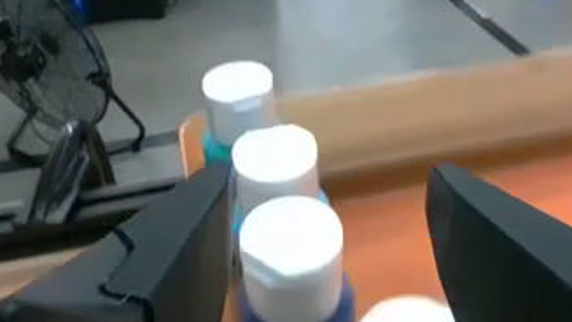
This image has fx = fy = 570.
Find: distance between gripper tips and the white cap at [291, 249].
roughly 3.8 cm
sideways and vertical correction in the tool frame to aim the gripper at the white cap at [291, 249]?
0.7 cm left / 2.9 cm down
